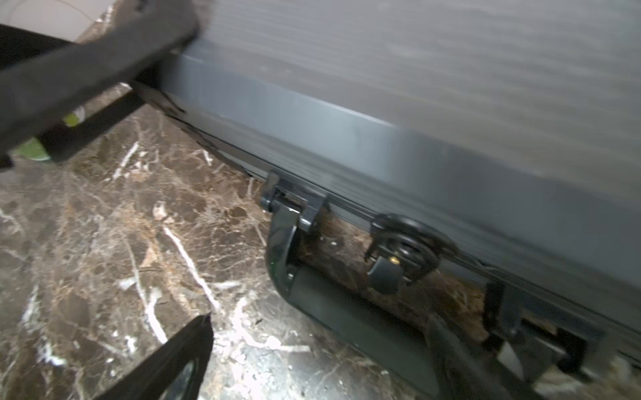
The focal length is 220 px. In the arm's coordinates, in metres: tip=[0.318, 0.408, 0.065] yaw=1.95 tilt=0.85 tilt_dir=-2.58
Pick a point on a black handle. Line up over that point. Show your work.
Black handle: pixel (347, 312)
Spot straight below the gripper: (330, 318)
Gap right in the picture ≈ 0.009 m
Gap up in the picture ≈ 0.003 m
Picture right, in the arm's axes = (cos(yaw), sin(yaw)) = (cos(1.95), sin(1.95)) = (-0.370, 0.929)
Picture up, in the arm's axes = (-sin(yaw), cos(yaw)) = (-0.929, -0.370)
Move = gap right * picture right + gap up * picture up = 0.009 * (-0.370, 0.929) + 0.003 * (-0.929, -0.370) = (-0.006, 0.007) m
Target = tip + move = (0.318, 0.408) + (-0.006, 0.007) = (0.312, 0.415) m
Distance to move = sqrt((-0.006)^2 + 0.007^2) = 0.009 m
Lined up already (within 0.02 m)? 0.009 < 0.02, so yes
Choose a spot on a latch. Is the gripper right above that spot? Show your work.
Latch: pixel (399, 249)
Spot straight below the gripper: (330, 318)
Gap right in the picture ≈ 0.034 m
Gap up in the picture ≈ 0.028 m
Picture right, in the arm's axes = (cos(yaw), sin(yaw)) = (cos(1.95), sin(1.95)) = (-0.370, 0.929)
Picture up, in the arm's axes = (-sin(yaw), cos(yaw)) = (-0.929, -0.370)
Move = gap right * picture right + gap up * picture up = 0.034 * (-0.370, 0.929) + 0.028 * (-0.929, -0.370) = (-0.039, 0.021) m
Target = tip + move = (0.318, 0.408) + (-0.039, 0.021) = (0.279, 0.429) m
Distance to move = sqrt((-0.039)^2 + 0.021^2) = 0.044 m
Lined up (within 0.02 m)? 0.044 >= 0.02, so no
